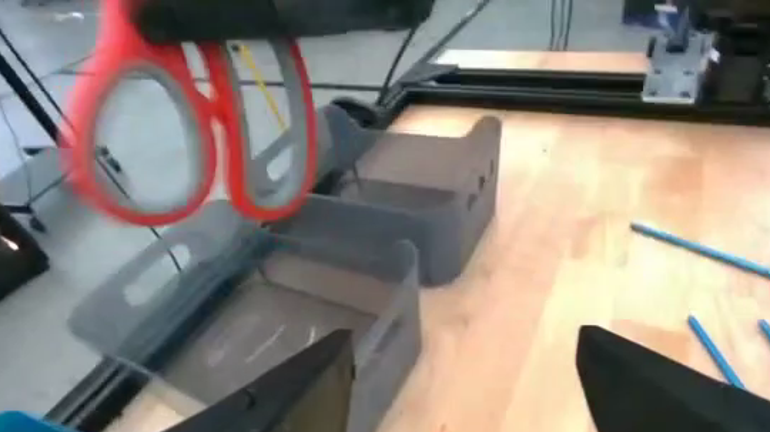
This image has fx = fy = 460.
Input: How far does the hand have to reach forward to get level with the grey bins at pixel (388, 214)? Answer in millimetres.
Output: about 208 mm
Input: With respect to the gripper, is the grey bins at pixel (388, 214) located on the left or on the right?
Output: left
